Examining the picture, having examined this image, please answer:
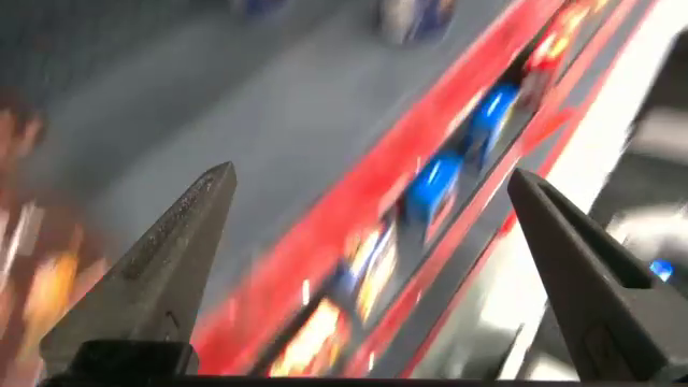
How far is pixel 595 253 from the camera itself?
88mm

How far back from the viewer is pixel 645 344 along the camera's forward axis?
68mm

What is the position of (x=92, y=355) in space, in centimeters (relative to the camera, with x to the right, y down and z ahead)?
(-4.5, 2.8, 6.2)

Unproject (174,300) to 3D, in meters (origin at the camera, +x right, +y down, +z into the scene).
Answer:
(-0.040, 0.024, 0.083)

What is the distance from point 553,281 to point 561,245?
11 millimetres

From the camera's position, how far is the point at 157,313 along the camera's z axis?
7.5 centimetres

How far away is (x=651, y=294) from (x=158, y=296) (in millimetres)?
108

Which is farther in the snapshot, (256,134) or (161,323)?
(256,134)

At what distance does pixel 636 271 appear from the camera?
81 mm

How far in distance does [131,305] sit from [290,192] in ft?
0.537

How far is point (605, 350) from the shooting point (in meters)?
0.079

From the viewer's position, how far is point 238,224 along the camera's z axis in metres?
0.221

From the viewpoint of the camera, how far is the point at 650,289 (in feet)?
0.255

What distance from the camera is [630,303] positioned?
0.074 meters

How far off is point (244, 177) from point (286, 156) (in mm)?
34

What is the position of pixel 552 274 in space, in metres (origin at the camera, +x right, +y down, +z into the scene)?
(0.059, 0.022, 0.100)

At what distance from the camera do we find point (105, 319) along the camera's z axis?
6.9 centimetres

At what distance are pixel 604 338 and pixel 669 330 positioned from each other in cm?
1.3
